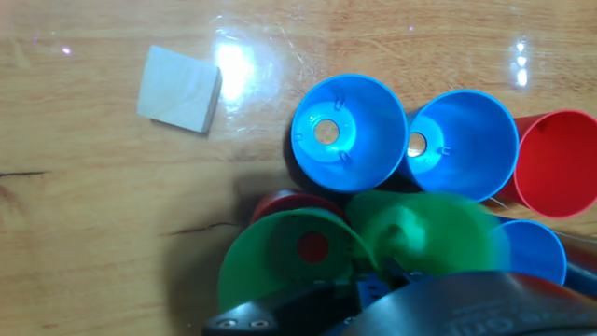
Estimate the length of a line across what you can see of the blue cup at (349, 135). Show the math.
True size ≈ 8.0 cm
Opposite edges: (349, 74), (349, 192)
Size in pixels = 192 − 74 = 118 px
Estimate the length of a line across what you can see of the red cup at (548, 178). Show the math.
True size ≈ 7.7 cm
Opposite edges: (548, 113), (548, 217)
Size in pixels = 217 − 113 = 104 px
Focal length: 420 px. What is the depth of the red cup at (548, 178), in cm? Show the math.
Distance = focal length × true size ÷ size in pixels = 420 × 7.7 ÷ 104 = 31.1 cm
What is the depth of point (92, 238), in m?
0.348
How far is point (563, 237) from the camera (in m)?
0.352
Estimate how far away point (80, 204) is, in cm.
34.4
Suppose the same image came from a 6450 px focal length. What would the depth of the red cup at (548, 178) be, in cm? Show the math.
Distance = focal length × true size ÷ size in pixels = 6450 × 7.7 ÷ 104 = 477.5 cm
